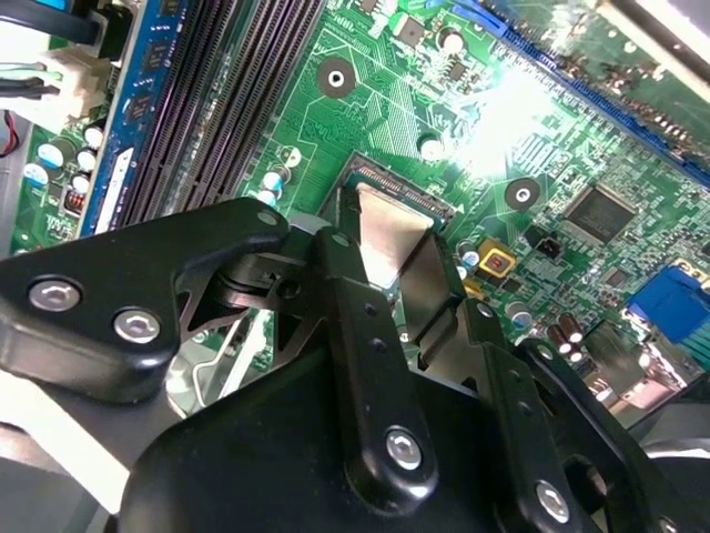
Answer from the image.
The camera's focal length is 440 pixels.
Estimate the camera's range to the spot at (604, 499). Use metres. 0.095
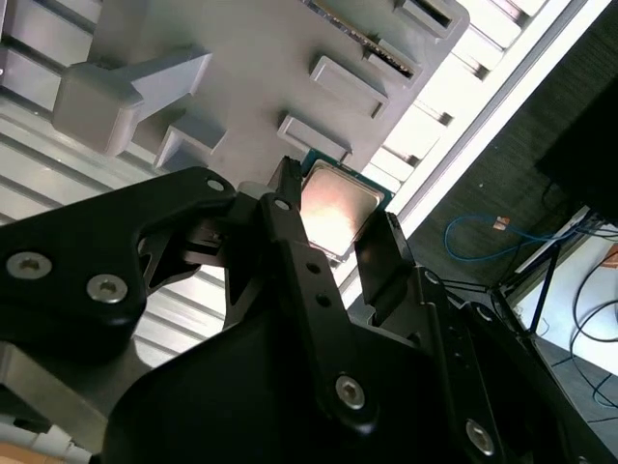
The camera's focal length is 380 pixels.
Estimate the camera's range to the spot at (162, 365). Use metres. 0.063
